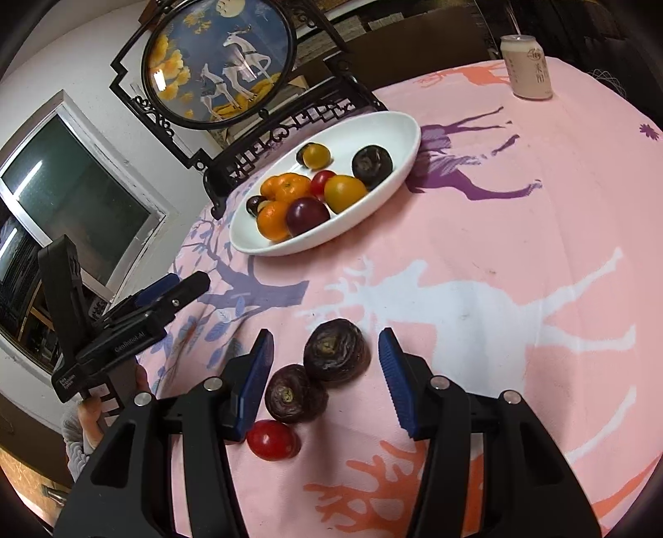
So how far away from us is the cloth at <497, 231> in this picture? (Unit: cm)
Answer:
approx. 14.5cm
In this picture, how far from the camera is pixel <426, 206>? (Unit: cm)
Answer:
approx. 19.5cm
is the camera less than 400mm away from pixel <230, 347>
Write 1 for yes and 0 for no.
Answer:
1
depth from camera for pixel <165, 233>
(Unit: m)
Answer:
approx. 1.163m
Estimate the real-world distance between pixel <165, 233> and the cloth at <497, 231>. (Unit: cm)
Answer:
approx. 142.9cm
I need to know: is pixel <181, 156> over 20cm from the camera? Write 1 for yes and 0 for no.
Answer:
1
